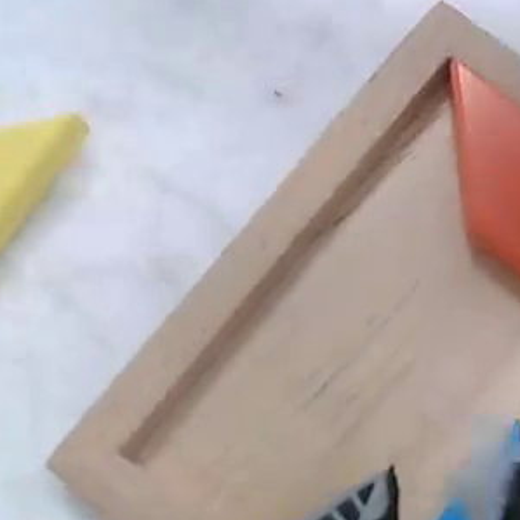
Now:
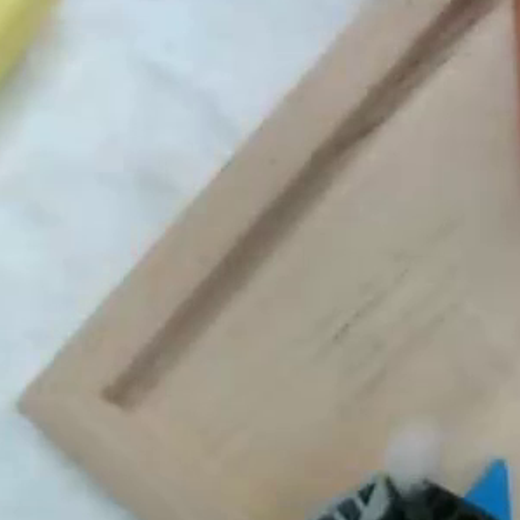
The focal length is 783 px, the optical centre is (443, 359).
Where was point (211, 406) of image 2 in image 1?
[212, 456]
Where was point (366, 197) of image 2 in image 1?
[338, 275]
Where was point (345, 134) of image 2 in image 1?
[319, 226]
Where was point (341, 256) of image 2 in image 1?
[320, 324]
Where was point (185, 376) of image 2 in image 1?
[190, 432]
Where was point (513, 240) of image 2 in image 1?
[463, 303]
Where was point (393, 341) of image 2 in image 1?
[366, 392]
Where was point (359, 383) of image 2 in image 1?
[338, 429]
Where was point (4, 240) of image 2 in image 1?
[38, 328]
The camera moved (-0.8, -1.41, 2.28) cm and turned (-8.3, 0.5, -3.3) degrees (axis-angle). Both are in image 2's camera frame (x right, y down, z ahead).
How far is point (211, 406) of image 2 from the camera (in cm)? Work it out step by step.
Match in image 1: (212, 456)
Lens distortion: small
Corrected for the turn = (212, 456) rotated by (8.3, -0.5, 3.3) degrees = (204, 329)
Shift in y = 329 - 406 = -77 px
Pixels from centre = 329 - 359 = -30 px
Depth = (focal length · move down - pixels from centre · move ahead) / shift = (783 · (-1.41) - (-30) · 2.28) / (-77) = (-1104.03 - (-68.4)) / (-77) = -1035.63 / (-77) = 13.4 cm
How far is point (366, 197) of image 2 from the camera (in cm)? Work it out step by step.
Match in image 1: (338, 275)
Lens distortion: small
Corrected for the turn = (338, 275) rotated by (8.3, -0.5, 3.3) degrees = (337, 151)
Shift in y = 151 - 197 = -46 px
Pixels from centre = 151 - 359 = -208 px
Depth = (focal length · move down - pixels from centre · move ahead) / shift = (783 · (-1.41) - (-208) · 2.28) / (-46) = (-1104.03 - (-474.24)) / (-46) = -629.79 / (-46) = 13.7 cm
